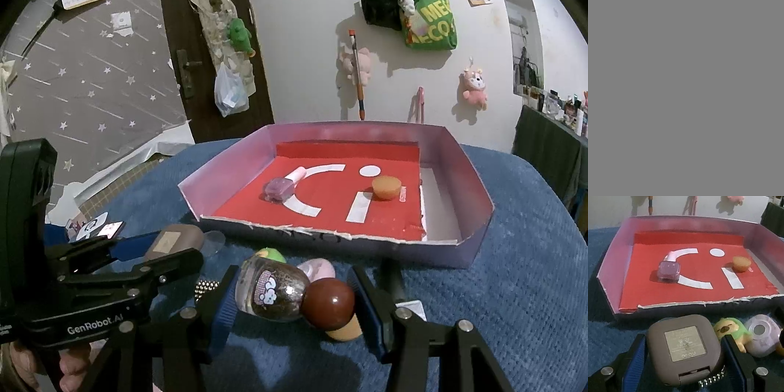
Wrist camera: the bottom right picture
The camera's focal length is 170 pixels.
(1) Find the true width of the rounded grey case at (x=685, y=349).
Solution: about 4.7 centimeters
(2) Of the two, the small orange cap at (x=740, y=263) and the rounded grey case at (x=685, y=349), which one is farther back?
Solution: the small orange cap
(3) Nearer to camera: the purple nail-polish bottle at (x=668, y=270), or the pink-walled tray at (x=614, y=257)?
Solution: the pink-walled tray
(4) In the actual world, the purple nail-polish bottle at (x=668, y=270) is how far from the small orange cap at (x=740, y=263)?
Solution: about 13.8 centimeters
